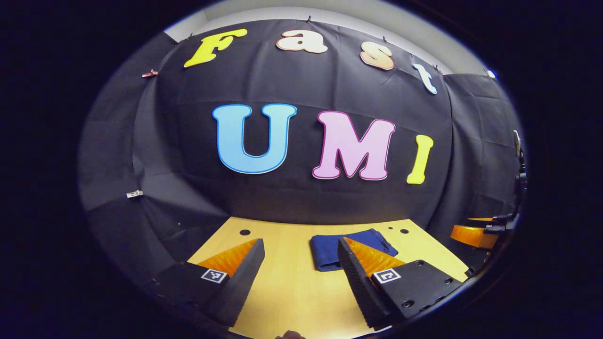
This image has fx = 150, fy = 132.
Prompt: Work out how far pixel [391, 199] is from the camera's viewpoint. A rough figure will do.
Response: It's about 70 centimeters away.

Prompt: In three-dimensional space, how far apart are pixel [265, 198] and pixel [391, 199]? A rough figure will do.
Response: My estimate is 66 centimeters.

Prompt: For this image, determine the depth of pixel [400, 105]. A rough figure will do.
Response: Pixel [400, 105] sits about 57 centimeters away.

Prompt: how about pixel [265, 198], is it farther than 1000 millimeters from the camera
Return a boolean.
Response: false

